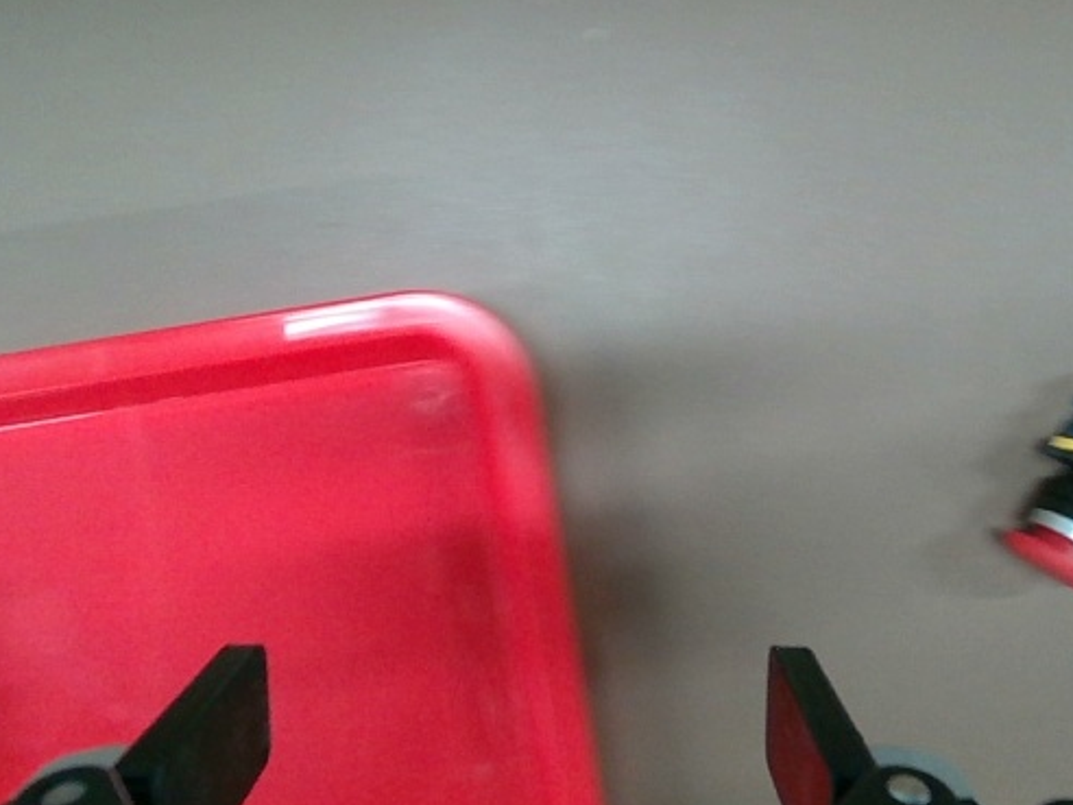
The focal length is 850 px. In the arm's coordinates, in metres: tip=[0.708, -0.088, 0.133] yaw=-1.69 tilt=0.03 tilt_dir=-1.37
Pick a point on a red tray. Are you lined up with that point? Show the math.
Red tray: pixel (312, 483)
Where the gripper would land: (532, 509)
Gap right in the image ≈ -0.078 m
Gap up in the image ≈ 0.005 m
Image right, in the arm's axes = (cos(yaw), sin(yaw)) = (cos(-1.69), sin(-1.69)) = (-0.119, -0.993)
Image up, in the arm's axes = (-sin(yaw), cos(yaw)) = (0.993, -0.119)
Move = gap right * image right + gap up * image up = -0.078 * (-0.119, -0.993) + 0.005 * (0.993, -0.119) = (0.014, 0.077) m
Target = tip + move = (0.708, -0.088) + (0.014, 0.077) = (0.722, -0.011) m
Length of the move = sqrt(0.014^2 + 0.077^2) = 0.078 m
Lined up (within 0.02 m)? 0.078 >= 0.02, so no
